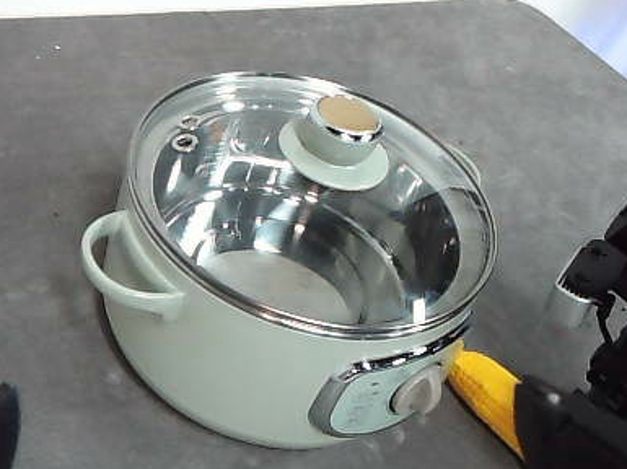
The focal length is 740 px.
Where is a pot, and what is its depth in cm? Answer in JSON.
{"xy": [293, 271], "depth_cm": 58.4}
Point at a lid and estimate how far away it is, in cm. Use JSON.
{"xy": [403, 228], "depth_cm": 54.1}
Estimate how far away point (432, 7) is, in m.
1.02
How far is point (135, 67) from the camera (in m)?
0.75
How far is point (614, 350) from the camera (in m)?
0.44
